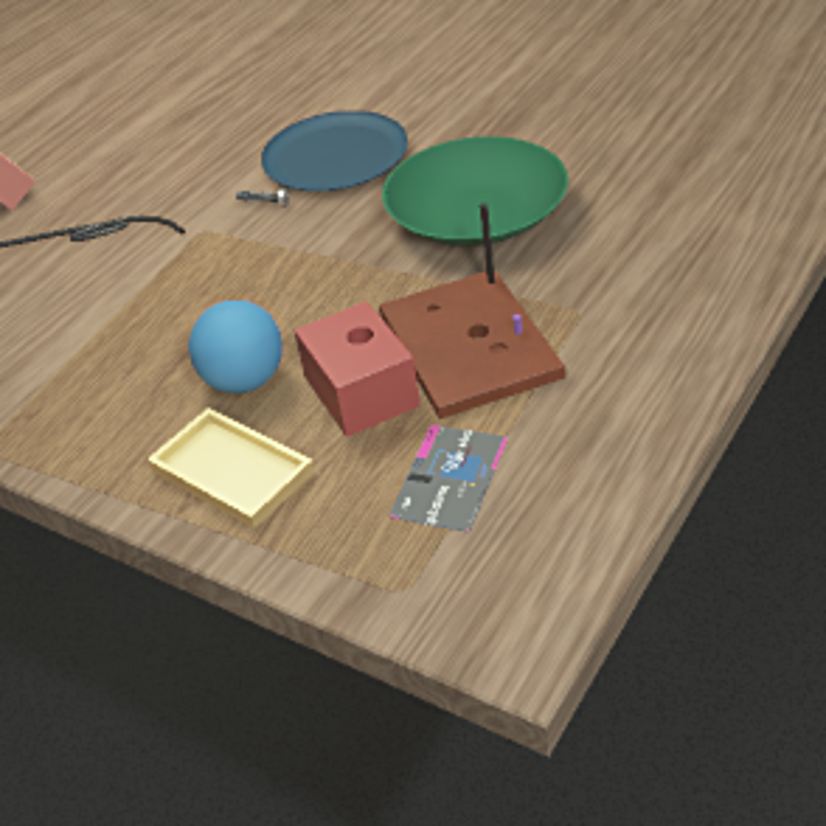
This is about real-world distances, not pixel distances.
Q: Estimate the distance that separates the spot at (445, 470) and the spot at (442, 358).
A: 0.10 m
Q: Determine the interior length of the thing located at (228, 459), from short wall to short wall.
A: 0.09 m
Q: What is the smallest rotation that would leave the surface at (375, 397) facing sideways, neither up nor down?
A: 0°
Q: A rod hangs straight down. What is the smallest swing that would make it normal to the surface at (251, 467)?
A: 0°
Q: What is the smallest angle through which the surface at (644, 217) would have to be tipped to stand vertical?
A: 90°
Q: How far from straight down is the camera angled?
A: 48°
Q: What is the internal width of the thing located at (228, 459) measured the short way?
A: 0.05 m
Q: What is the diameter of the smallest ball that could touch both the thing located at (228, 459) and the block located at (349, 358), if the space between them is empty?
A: 0.04 m
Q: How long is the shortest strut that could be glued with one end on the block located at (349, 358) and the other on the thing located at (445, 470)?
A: 0.02 m
